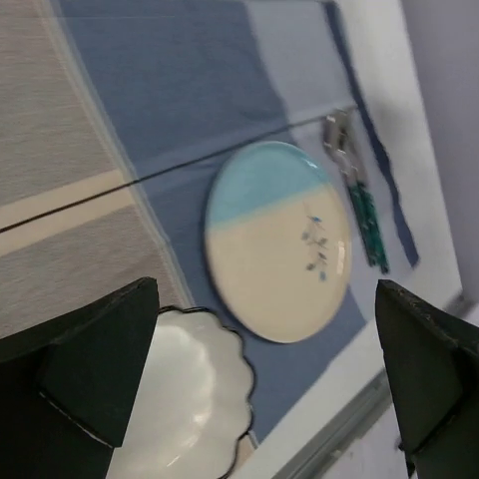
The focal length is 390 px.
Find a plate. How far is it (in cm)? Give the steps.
Position in the image: (276, 225)
Edges: (277, 142), (277, 341)
Size in the image = 341 − 142 = 199 px
Real size ≈ 20.9 cm
Distance = focal length × real size ÷ size in the image = 390 × 20.9 ÷ 199 = 41.0 cm
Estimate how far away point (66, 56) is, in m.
0.280
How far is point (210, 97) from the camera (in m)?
0.370
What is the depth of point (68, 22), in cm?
28.3
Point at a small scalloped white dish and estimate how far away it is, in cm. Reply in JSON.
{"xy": [190, 419], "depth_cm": 31.4}
